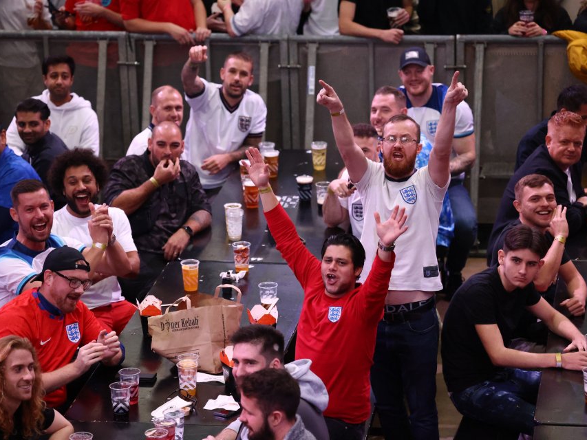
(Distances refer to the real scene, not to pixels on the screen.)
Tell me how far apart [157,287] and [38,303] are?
1.94 m

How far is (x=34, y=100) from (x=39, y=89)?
4.92 m

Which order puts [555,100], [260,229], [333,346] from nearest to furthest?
[333,346]
[260,229]
[555,100]

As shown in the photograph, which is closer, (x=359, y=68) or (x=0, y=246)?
(x=0, y=246)

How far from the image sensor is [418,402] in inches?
425

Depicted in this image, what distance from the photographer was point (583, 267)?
40.5 feet

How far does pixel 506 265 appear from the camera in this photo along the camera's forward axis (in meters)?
10.6

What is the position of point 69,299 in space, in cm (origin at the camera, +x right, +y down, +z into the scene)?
(-124, 44, 1024)

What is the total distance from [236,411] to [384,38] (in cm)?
1052

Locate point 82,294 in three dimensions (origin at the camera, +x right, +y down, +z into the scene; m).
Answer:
(-1.30, 0.46, 11.45)

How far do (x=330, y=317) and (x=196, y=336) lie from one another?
76 cm

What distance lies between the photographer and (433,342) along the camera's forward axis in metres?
10.7

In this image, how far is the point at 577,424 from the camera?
8.91 metres

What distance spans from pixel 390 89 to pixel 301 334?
4562 millimetres

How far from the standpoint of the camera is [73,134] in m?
18.0

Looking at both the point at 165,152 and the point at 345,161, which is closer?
the point at 345,161

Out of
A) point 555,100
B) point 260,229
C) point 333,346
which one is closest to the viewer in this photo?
point 333,346

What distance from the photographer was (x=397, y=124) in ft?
34.8

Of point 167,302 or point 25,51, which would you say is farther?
point 25,51

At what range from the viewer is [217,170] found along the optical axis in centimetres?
1662

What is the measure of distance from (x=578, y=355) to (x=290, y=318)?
6.64 ft

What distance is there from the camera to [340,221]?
13.6 m

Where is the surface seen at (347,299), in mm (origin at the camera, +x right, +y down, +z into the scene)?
(294, 430, 10056)
